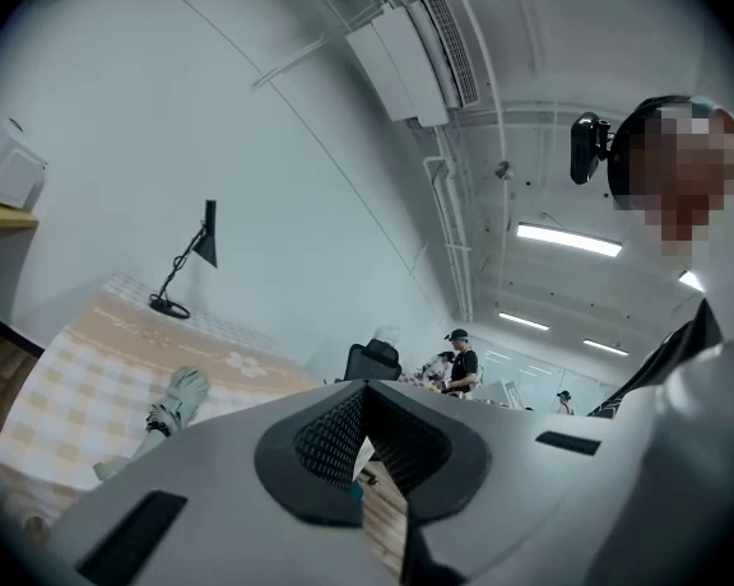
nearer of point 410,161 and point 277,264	point 277,264
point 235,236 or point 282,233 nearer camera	point 235,236
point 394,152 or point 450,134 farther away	point 394,152
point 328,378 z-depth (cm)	189
